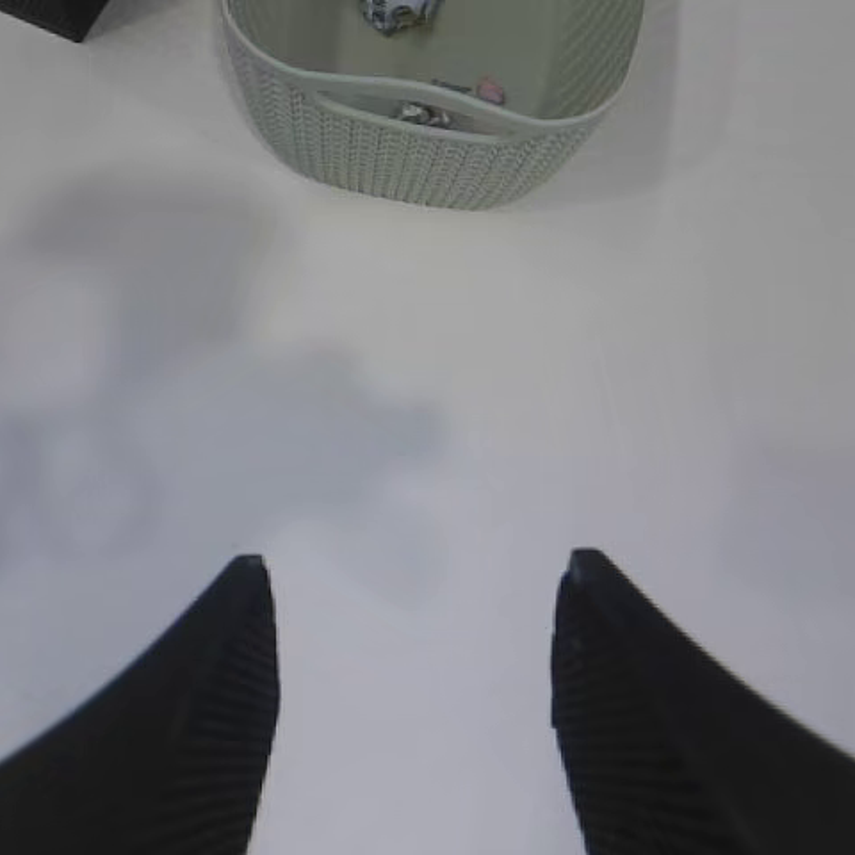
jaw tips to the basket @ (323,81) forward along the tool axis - 8.1 in.
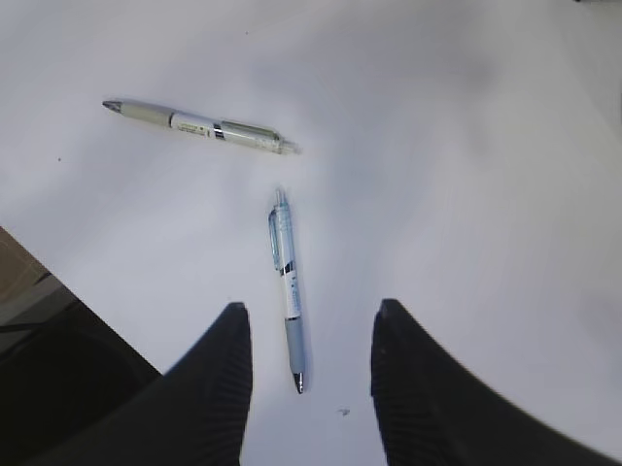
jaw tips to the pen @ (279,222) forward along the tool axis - 8.6 in.
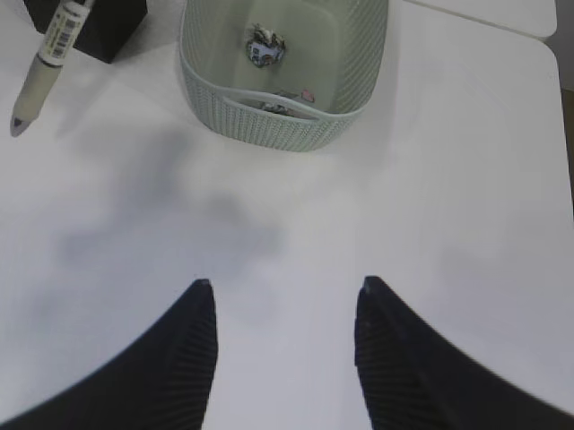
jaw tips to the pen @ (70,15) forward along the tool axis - 6.3 in.
